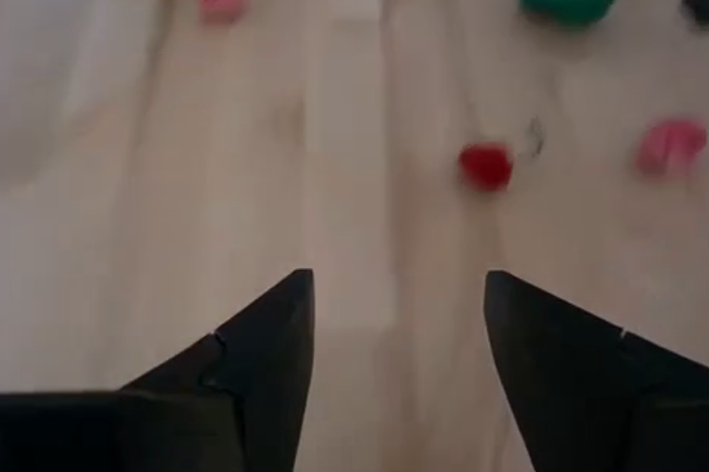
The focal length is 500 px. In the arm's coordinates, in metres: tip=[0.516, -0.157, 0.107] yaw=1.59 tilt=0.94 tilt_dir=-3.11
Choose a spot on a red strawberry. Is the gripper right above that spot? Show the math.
Red strawberry: pixel (483, 160)
Spot straight below the gripper: (387, 406)
Gap right in the image ≈ 0.049 m
Gap up in the image ≈ 0.106 m
Image right, in the arm's axes = (cos(yaw), sin(yaw)) = (cos(1.59), sin(1.59)) = (-0.019, 1.000)
Image up, in the arm's axes = (-sin(yaw), cos(yaw)) = (-1.000, -0.019)
Move = gap right * image right + gap up * image up = 0.049 * (-0.019, 1.000) + 0.106 * (-1.000, -0.019) = (-0.107, 0.047) m
New position = tip + move = (0.516, -0.157) + (-0.107, 0.047) = (0.409, -0.110) m
Length of the move = sqrt((-0.107)^2 + 0.047^2) = 0.117 m
Lined up (within 0.02 m)? 0.117 >= 0.02, so no
